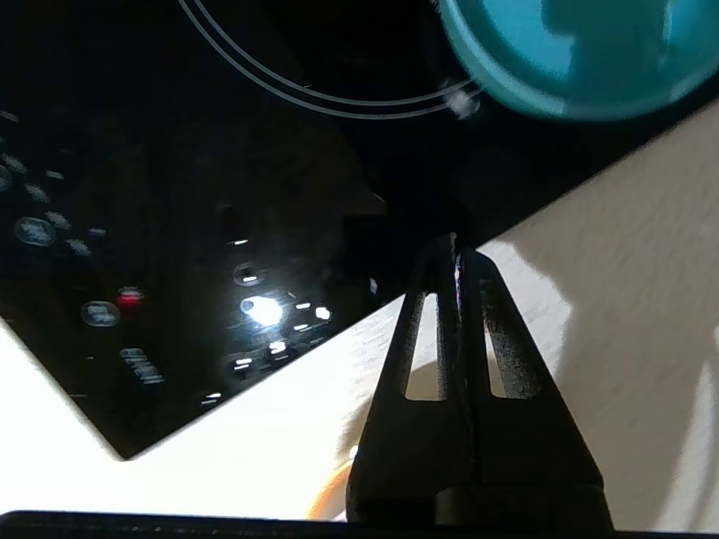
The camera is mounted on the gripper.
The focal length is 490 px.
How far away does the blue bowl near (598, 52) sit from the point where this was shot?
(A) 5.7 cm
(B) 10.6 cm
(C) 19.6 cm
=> (C)
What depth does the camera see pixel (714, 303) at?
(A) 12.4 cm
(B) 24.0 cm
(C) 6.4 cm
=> (B)
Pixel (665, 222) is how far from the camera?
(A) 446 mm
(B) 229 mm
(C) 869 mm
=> (B)
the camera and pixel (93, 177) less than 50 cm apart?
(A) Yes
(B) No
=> (A)
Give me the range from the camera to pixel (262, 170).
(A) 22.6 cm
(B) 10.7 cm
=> (A)
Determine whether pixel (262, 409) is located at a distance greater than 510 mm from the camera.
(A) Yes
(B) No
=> (B)
